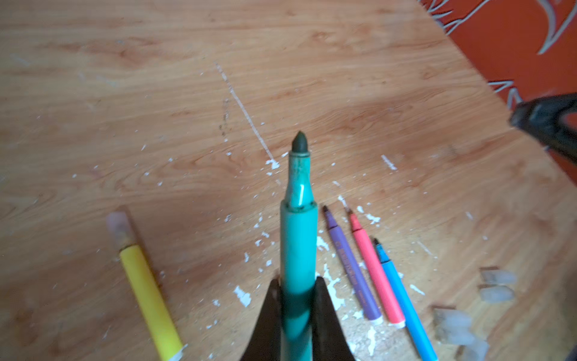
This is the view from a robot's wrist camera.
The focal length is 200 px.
viewer distance to point (x=70, y=19):
27 centimetres
point (x=366, y=240) distance from point (x=194, y=13):
42 centimetres
depth to point (x=366, y=240):
24 centimetres
